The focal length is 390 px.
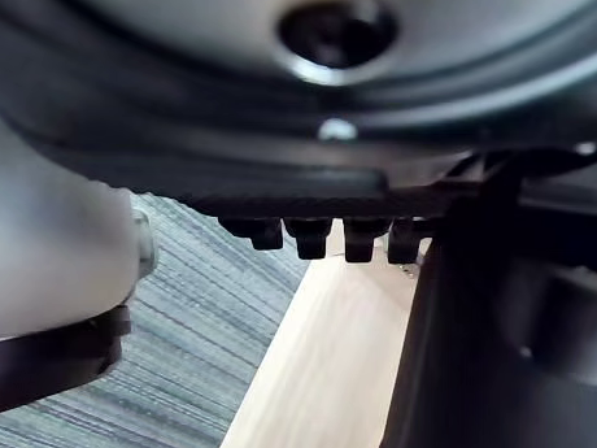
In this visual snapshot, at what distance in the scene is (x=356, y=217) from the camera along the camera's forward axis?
0.274ft

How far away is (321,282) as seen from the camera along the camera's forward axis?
535 millimetres

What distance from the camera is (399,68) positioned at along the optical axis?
4.9cm

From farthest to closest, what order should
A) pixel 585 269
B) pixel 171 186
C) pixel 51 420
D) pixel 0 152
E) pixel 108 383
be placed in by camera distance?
pixel 108 383
pixel 51 420
pixel 0 152
pixel 171 186
pixel 585 269

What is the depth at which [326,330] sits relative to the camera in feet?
1.610

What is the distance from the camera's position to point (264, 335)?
20.24 inches

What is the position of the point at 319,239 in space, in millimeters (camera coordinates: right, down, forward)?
(7, 5, 126)

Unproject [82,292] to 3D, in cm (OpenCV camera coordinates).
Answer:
(-6.4, 2.1, 12.2)

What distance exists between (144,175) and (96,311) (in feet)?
0.277

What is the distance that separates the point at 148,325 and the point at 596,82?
0.458 m

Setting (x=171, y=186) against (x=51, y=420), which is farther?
(x=51, y=420)

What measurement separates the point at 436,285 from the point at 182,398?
454 mm

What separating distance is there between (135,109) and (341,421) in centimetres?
50.3

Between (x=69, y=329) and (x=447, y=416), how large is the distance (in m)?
0.118

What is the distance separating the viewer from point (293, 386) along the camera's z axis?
44.7 cm

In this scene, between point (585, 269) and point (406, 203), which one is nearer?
point (585, 269)

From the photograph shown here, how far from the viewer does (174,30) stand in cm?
5.0

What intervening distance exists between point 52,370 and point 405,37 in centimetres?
13.2

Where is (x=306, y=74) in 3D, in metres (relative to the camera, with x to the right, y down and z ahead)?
(0.001, -0.018, 0.051)

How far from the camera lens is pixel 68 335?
0.125 m

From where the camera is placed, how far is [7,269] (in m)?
0.102

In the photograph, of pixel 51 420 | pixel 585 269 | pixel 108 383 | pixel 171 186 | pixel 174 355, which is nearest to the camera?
pixel 585 269

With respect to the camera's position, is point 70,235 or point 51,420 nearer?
point 70,235
